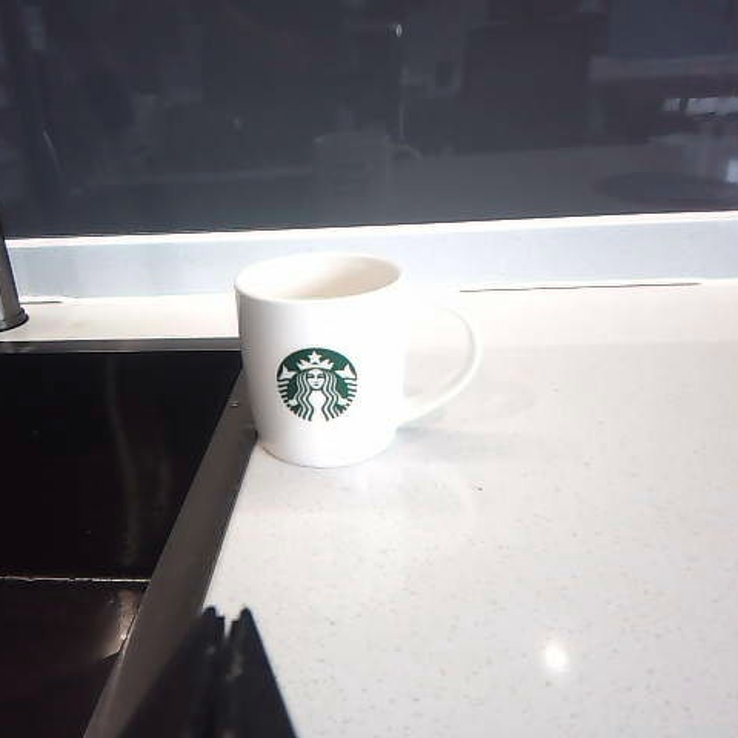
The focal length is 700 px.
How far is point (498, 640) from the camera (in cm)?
23.9
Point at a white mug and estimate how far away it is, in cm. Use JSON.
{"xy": [323, 323], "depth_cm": 31.7}
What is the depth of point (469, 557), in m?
0.28
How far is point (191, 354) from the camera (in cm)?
49.1
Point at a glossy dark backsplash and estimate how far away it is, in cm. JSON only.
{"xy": [125, 116], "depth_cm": 58.2}
